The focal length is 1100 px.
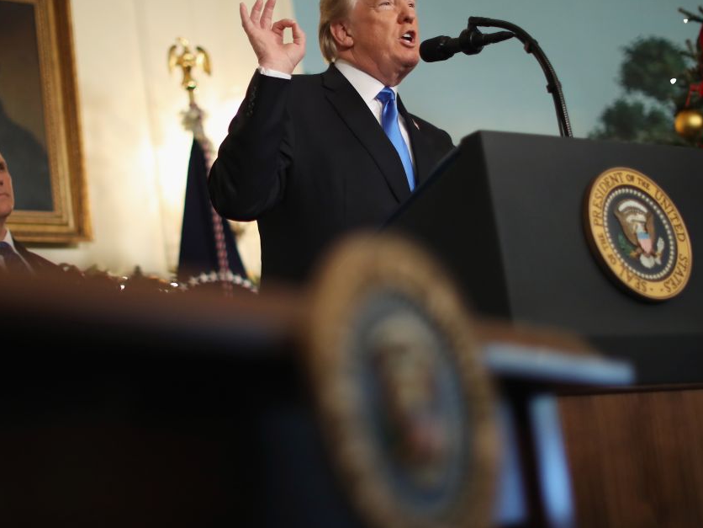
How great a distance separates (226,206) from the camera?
1901 mm

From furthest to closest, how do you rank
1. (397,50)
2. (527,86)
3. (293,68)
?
(527,86) > (397,50) > (293,68)

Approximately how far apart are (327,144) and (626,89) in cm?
763

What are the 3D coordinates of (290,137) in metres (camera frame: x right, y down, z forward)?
(-0.11, -0.24, 2.06)

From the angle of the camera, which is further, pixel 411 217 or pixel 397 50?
pixel 397 50

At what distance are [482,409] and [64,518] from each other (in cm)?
32

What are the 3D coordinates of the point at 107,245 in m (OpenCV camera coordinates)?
(-1.15, -0.09, 5.13)

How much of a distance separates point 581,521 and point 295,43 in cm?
98

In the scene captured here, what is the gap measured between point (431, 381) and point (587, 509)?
1.85 ft

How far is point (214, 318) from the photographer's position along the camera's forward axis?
0.72 meters

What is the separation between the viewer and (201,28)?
5.63 metres

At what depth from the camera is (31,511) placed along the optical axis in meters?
0.69

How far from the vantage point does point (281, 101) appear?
1.78 metres

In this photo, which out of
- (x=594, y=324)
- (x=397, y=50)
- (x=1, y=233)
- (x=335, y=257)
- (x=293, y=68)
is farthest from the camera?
(x=1, y=233)

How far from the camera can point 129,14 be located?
545 centimetres

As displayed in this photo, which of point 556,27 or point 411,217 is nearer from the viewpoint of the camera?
point 411,217

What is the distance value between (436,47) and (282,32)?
0.40m

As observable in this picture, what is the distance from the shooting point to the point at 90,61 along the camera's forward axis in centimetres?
530

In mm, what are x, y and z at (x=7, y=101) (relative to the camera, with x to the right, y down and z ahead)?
(-1592, -751, 5036)

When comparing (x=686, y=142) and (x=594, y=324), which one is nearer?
(x=594, y=324)

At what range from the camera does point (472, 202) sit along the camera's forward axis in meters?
1.45

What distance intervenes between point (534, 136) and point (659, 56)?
330 inches

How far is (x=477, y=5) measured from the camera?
8.58 m
